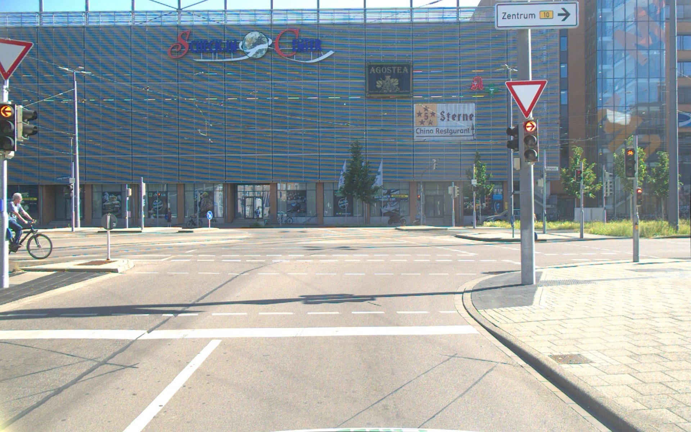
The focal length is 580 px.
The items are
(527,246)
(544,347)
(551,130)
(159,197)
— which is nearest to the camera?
(544,347)

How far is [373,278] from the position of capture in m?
13.1

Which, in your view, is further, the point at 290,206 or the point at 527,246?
the point at 290,206

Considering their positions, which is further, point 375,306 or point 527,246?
point 527,246

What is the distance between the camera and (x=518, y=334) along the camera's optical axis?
7149mm

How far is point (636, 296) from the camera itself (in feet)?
31.0

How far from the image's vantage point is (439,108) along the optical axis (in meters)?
66.1

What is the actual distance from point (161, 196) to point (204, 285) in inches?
2312

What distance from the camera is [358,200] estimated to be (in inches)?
2635

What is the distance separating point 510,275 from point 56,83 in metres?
66.7

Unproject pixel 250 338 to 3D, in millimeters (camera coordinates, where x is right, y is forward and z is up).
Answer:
(-1214, 7002, -1441)

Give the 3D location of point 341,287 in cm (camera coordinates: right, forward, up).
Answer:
(-19, 1168, -144)

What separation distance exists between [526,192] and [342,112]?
75.4 feet

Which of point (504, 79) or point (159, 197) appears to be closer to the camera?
point (504, 79)

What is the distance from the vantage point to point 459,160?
66.1 metres

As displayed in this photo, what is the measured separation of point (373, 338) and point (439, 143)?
199ft

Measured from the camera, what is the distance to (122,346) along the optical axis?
21.7ft

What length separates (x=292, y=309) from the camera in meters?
8.94

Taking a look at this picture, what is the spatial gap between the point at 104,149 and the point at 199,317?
213 ft

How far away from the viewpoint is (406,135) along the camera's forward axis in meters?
66.2

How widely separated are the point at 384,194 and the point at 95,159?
109 ft

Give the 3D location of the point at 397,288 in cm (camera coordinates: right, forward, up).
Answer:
(92, 1165, -145)

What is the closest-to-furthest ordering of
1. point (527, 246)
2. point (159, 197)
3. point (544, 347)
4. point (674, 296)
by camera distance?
1. point (544, 347)
2. point (674, 296)
3. point (527, 246)
4. point (159, 197)
